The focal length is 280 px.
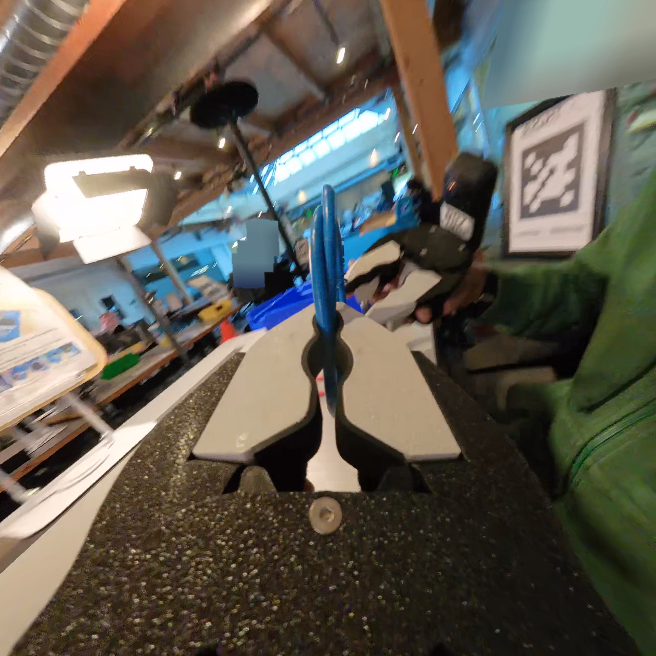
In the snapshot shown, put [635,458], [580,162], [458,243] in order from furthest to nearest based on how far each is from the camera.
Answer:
[580,162], [458,243], [635,458]

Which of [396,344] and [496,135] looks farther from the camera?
[496,135]

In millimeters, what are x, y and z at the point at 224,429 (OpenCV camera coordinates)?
(-26, 25, 69)

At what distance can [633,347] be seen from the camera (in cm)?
24.3

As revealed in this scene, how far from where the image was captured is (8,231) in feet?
10.803

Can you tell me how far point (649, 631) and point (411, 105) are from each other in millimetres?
1958

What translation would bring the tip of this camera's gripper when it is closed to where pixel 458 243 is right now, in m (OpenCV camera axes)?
(0.139, -0.080, 0.150)

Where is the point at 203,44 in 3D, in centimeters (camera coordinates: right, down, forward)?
(-81.2, -185.0, 179.4)

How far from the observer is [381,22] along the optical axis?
3753 millimetres

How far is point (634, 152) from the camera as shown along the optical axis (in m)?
2.803

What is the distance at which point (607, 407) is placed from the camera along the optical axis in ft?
0.797

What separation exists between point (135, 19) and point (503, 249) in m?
2.799

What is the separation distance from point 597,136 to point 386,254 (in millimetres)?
494

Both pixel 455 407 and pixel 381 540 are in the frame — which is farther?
pixel 455 407

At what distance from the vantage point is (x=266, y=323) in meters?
0.669

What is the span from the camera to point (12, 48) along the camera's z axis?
61.26 inches

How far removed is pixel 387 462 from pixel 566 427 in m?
0.315

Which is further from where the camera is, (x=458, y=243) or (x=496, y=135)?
(x=496, y=135)

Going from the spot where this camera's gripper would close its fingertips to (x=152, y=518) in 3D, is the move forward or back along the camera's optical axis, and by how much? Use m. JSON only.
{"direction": "back", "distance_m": 0.091}

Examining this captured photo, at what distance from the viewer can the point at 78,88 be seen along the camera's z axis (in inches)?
84.93

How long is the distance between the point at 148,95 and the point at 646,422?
2.974 m

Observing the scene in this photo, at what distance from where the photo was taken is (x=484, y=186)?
0.762 ft

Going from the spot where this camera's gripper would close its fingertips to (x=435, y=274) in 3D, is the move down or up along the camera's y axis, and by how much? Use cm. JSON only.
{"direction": "up", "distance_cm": 4.4}

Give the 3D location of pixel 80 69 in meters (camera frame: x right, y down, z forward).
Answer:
(-1.877, -1.962, 2.087)

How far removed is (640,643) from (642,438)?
126 mm

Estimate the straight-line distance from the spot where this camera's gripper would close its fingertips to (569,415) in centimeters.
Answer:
30.0

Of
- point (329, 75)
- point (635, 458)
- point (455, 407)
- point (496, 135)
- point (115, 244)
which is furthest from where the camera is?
point (329, 75)
